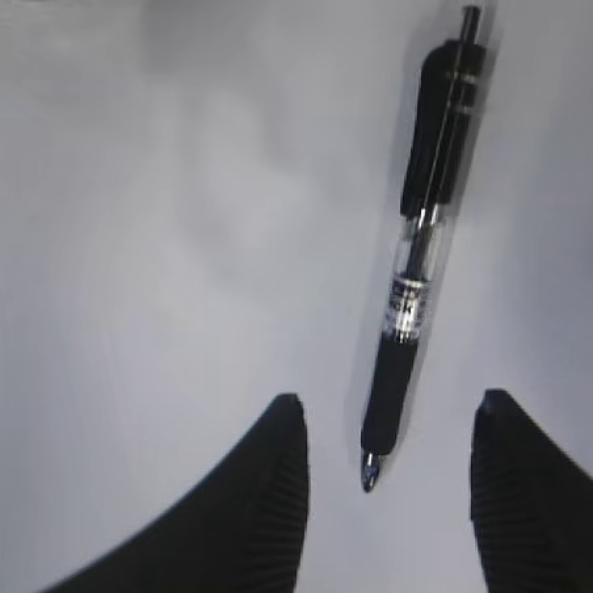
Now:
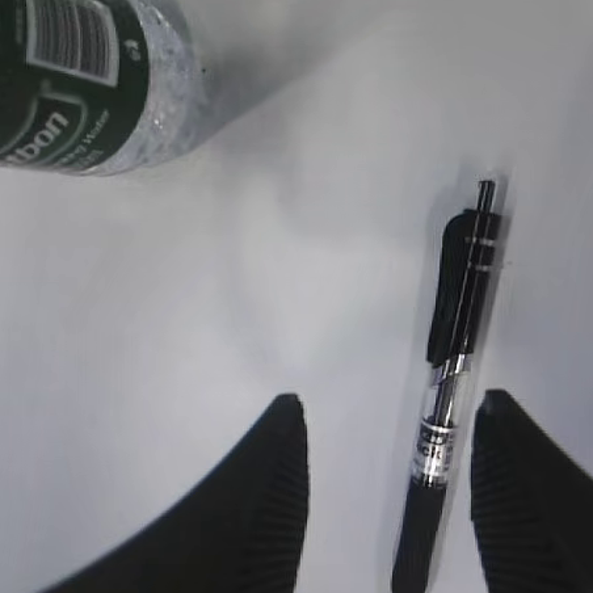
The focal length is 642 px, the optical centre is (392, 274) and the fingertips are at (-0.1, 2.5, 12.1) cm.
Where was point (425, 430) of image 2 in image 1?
[397, 285]
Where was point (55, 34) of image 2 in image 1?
out of view
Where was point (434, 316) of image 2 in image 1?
[410, 164]
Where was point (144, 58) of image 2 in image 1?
out of view
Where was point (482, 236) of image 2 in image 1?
[464, 72]
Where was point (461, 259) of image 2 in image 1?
[440, 99]
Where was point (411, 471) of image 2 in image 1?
[382, 327]
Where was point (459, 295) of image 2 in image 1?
[437, 140]
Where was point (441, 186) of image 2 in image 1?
[420, 17]
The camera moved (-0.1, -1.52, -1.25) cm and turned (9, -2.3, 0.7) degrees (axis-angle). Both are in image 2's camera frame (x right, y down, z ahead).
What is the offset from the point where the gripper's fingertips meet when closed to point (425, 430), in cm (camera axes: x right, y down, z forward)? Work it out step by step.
Match in image 1: (397, 285)
Lens distortion: small
Without the rotation = (397, 285) rotated by (-9, 2.3, -0.7) degrees = (424, 387)
Parallax in y = 387 - 430 = -43 px
Pixels from centre = 387 - 274 = 113 px
Depth = (focal length * move down - pixels from centre * move ahead) / parallax = (642 * (-1.52) - 113 * (-1.25)) / (-43) = (-975.84 - (-141.25)) / (-43) = -834.59 / (-43) = 19.4 cm
Right of the camera = (x - centre x) * depth / focal length = (425 - 392) * 19.4 / 642 = 1.0 cm
Down from the camera = (y - centre y) * depth / focal length = (430 - 274) * 19.4 / 642 = 4.7 cm
Offset = (right, down, depth) - fingertips = (1.0, 4.7, 19.4) - (-0.1, 2.5, 12.1) = (1.1, 2.2, 7.3) cm
If I closed now, would that point be between the fingertips? no
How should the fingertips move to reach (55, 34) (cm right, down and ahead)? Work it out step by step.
Match in image 1: out of view, so can't triangulate
Depth by eye ≈ 15.2 cm
Right of the camera = (x - centre x) * depth / focal length = (55 - 392) * 15.2 / 642 = -8.0 cm
Down from the camera = (y - centre y) * depth / focal length = (34 - 274) * 15.2 / 642 = -5.7 cm
Offset = (right, down, depth) - fingertips = (-8.0, -5.7, 15.2) - (-0.1, 2.5, 12.1) = (-7.9, -8.2, 3.1) cm
If I closed now, would that point be between the fingertips? no
